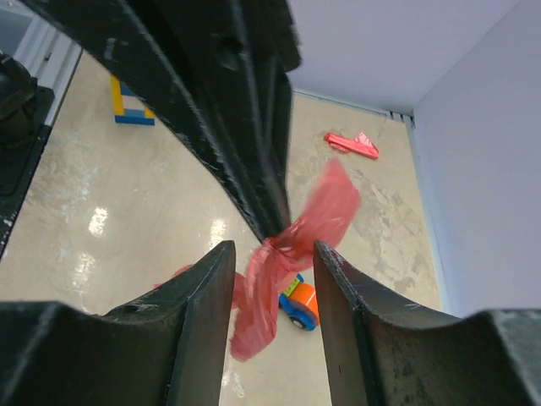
Is it more than 0.22m from the camera to the surface at (126, 239)? Answer in JSON.
Answer: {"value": true}
Which is at less depth: the surface at (365, 13) or the surface at (445, 66)? Answer in JSON.
Answer: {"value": "surface at (365, 13)"}
Q: distance between the surface at (406, 166) and the surface at (126, 239)? I need it in m. No need to be exact. Answer in JSON.
Answer: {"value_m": 0.59}
I want the one farther from the camera, the surface at (57, 71) or the surface at (9, 145). Answer in JSON.
Answer: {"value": "surface at (57, 71)"}
the surface at (295, 208) vs the surface at (406, 166), which is further away
Answer in JSON.
Answer: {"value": "surface at (406, 166)"}
Straight-line distance, the surface at (295, 208) to the surface at (9, 145)? I need it in m. No need to be exact. Answer in JSON.
Answer: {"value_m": 0.45}
